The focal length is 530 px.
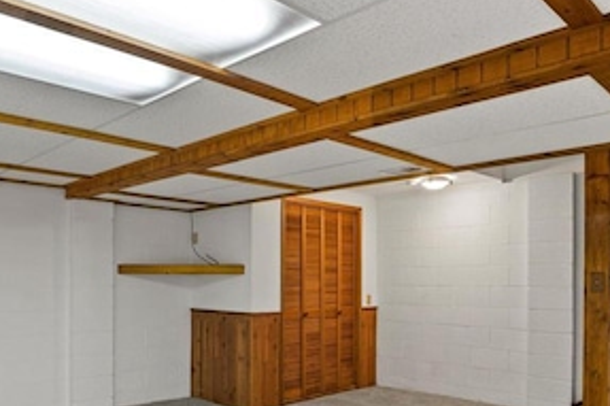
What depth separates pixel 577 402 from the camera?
16.6 feet

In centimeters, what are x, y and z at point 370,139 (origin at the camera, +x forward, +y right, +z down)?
(314, 35, -34)

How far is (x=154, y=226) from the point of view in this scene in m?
5.61

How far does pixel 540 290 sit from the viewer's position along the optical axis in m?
5.21

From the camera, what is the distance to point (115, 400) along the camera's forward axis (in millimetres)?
4958

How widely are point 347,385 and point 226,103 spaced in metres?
4.38

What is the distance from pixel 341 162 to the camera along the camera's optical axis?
373cm

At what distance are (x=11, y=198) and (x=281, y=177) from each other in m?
2.43

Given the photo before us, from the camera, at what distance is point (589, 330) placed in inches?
150

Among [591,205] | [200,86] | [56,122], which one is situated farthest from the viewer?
[591,205]

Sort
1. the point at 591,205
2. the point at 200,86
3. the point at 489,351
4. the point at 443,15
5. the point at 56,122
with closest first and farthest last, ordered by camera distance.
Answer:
the point at 443,15
the point at 200,86
the point at 56,122
the point at 591,205
the point at 489,351

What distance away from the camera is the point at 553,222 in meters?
5.22

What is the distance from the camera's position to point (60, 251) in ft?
15.7

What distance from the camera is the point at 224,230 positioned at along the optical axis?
18.3 ft

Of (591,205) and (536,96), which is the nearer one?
(536,96)

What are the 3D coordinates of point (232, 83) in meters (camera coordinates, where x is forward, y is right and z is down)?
(2.25, -0.31, -0.47)

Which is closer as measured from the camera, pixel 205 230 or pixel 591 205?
pixel 591 205

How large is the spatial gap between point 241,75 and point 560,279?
13.5 feet

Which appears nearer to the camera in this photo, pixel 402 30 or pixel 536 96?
pixel 402 30

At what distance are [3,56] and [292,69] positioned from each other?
111 cm

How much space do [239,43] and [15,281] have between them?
366 cm

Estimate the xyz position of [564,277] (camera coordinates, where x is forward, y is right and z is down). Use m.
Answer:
(5.12, 2.35, 0.73)

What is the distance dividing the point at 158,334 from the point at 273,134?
3378mm
